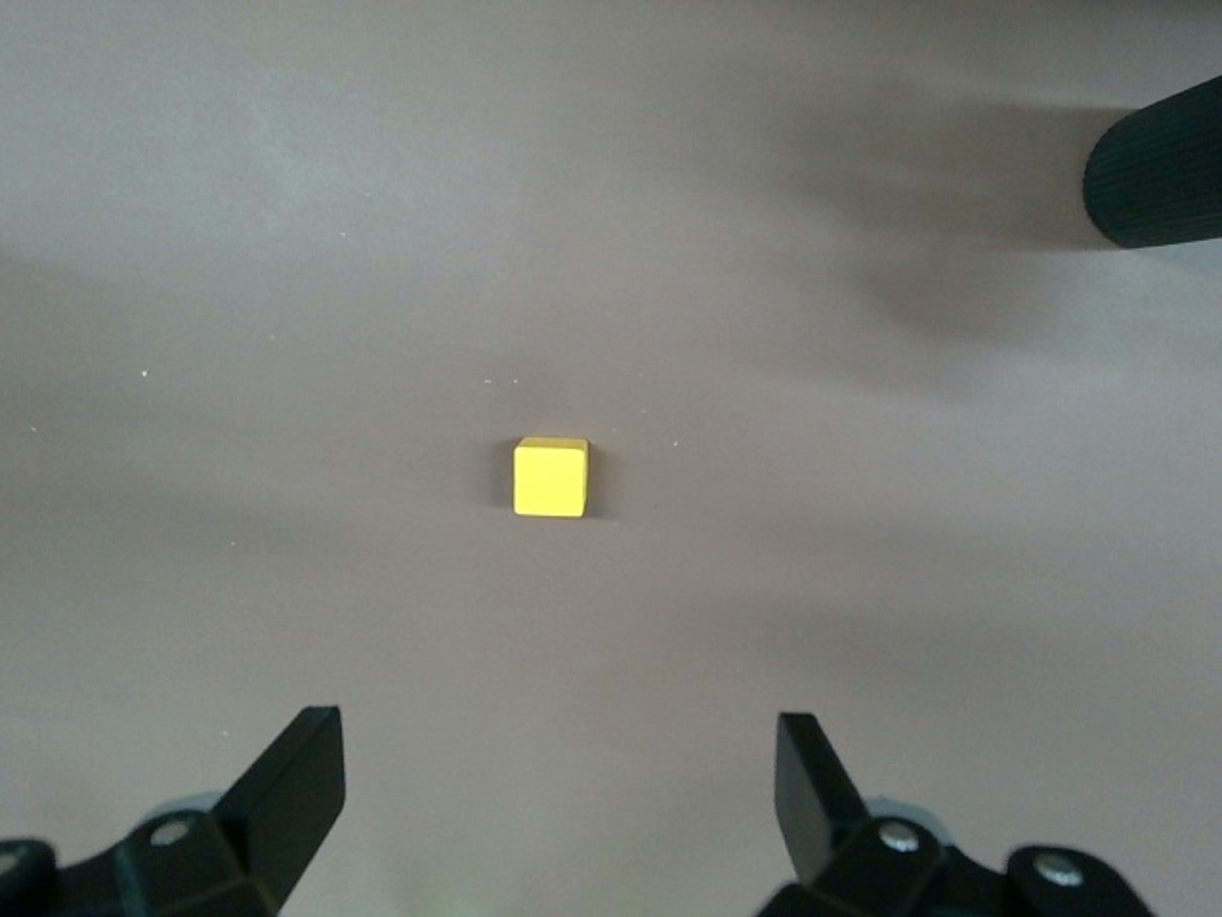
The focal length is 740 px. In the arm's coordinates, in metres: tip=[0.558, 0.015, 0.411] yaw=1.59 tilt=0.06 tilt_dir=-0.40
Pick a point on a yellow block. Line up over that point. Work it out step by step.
Yellow block: pixel (548, 463)
Spot straight below the gripper: (608, 450)
Error right in the image ≈ -0.041 m
Error up in the image ≈ -0.001 m
Image right, in the arm's axes = (cos(yaw), sin(yaw)) = (cos(1.59), sin(1.59)) = (-0.019, 1.000)
Image up, in the arm's axes = (-sin(yaw), cos(yaw)) = (-1.000, -0.019)
Move = error right * image right + error up * image up = -0.041 * (-0.019, 1.000) + (-0.001) * (-1.000, -0.019) = (0.002, -0.041) m
Target = tip + move = (0.558, 0.015) + (0.002, -0.041) = (0.560, -0.026) m
Length of the move = sqrt(0.002^2 + (-0.041)^2) = 0.041 m
Lined up before the move (within 0.02 m)? 0.041 >= 0.02, so no
